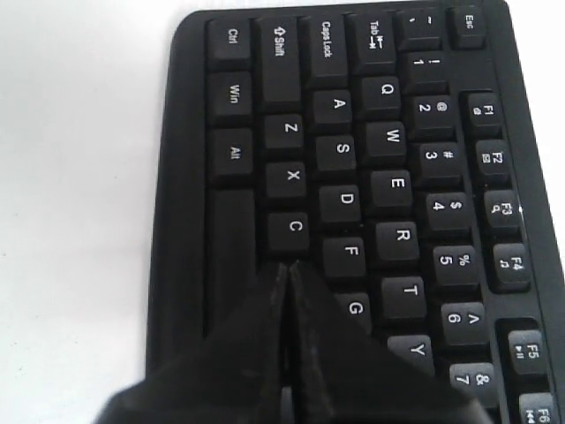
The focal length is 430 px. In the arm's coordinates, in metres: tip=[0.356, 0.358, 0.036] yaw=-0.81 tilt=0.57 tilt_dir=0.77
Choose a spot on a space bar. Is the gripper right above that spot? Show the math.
Space bar: at (231, 256)
Where the gripper would land: (284, 310)
Gap right in the picture ≈ -0.019 m
Gap up in the picture ≈ 0.018 m
Picture right, in the arm's axes = (cos(yaw), sin(yaw)) = (cos(-0.81), sin(-0.81)) = (0.689, -0.724)
Picture up, in the arm's axes = (-sin(yaw), cos(yaw)) = (0.724, 0.689)
Move = gap right × picture right + gap up × picture up = -0.019 × (0.689, -0.724) + 0.018 × (0.724, 0.689) = (0.000, 0.026) m
New position = tip + move = (0.356, 0.358) + (0.000, 0.026) = (0.356, 0.384) m
Distance to move = √(0.000² + 0.026²) = 0.026 m
Lined up (within 0.02 m)? 0.026 ≥ 0.02, so no
